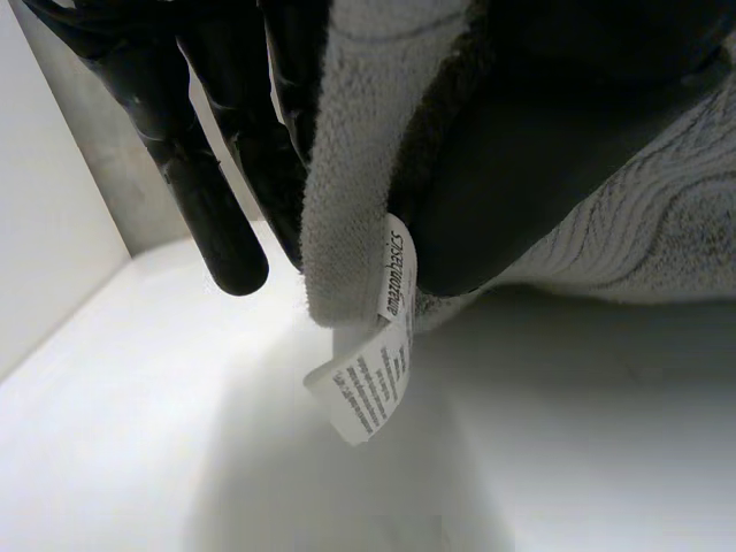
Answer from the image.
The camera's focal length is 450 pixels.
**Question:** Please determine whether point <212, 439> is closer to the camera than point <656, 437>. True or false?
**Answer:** false

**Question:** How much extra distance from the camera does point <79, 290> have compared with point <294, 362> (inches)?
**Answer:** It's 9.2 inches farther away.

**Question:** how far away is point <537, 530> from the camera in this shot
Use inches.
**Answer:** About 5.6 inches.

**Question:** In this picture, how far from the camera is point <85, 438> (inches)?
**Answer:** Roughly 10.1 inches from the viewpoint.

